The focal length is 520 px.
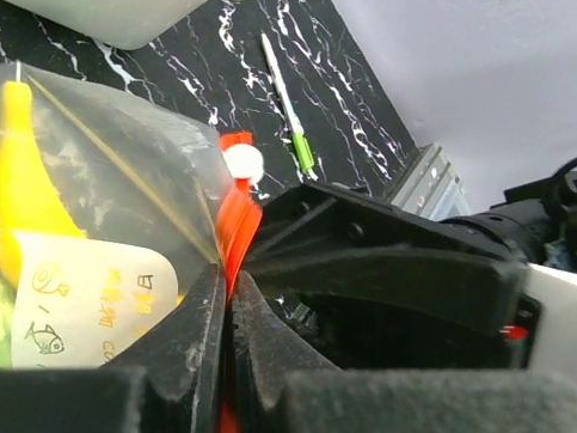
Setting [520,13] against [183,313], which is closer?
[183,313]

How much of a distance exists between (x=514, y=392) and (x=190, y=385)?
4.3 centimetres

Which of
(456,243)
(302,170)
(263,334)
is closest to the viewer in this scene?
(263,334)

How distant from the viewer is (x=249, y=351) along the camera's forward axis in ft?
0.280

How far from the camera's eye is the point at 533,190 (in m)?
0.299

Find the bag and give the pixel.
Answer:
(97, 169)

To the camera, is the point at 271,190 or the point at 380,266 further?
the point at 271,190

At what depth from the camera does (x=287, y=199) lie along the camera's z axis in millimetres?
221

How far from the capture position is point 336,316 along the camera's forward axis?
0.678 ft

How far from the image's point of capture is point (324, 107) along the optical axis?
64.8 centimetres

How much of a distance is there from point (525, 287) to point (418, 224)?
0.132 feet

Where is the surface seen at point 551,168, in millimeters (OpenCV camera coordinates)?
(368, -69, 766)

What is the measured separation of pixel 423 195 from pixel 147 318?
2.088ft

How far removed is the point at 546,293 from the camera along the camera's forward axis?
16.4cm

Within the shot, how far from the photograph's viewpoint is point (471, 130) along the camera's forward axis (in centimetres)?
79.3

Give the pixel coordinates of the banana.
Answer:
(18,185)

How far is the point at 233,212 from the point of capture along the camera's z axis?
14.9 cm

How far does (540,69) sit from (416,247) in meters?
0.626

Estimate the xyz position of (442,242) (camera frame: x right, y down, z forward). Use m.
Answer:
(0.052, 0.009, 0.182)
